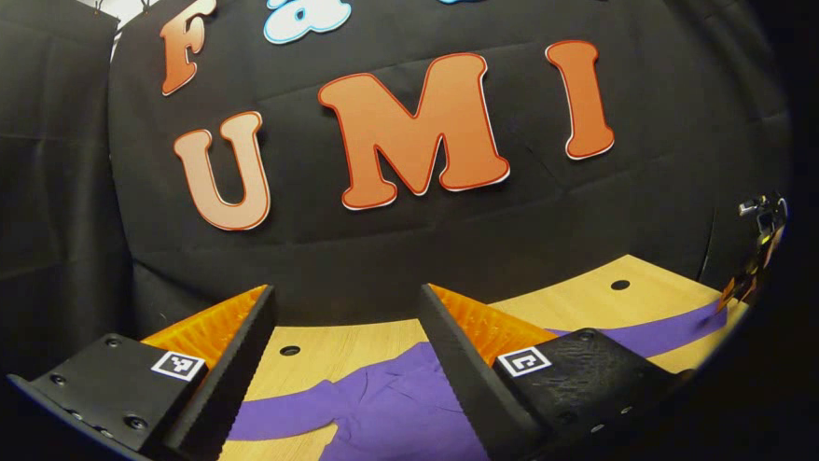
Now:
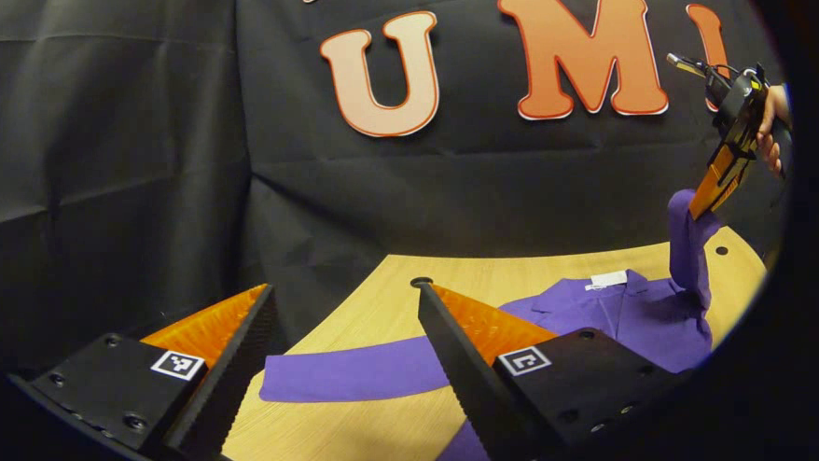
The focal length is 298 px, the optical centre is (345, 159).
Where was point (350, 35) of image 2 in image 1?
[195, 135]
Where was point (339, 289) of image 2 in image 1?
hidden
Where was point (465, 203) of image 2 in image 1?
[313, 286]
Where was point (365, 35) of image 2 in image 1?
[206, 135]
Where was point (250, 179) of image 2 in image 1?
[131, 264]
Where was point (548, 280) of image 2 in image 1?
[407, 342]
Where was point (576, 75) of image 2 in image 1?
[397, 160]
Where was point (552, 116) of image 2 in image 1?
[376, 204]
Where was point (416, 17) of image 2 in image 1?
[245, 117]
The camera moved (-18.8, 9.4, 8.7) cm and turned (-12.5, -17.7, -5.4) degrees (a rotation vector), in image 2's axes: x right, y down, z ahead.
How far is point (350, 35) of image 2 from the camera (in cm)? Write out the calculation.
Same point in image 1: (195, 135)
Lens distortion: too large to triangulate
Depth ≈ 80.7 cm
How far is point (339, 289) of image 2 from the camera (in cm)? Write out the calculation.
Same point in image 1: hidden, so can't triangulate
Depth ≈ 95.9 cm
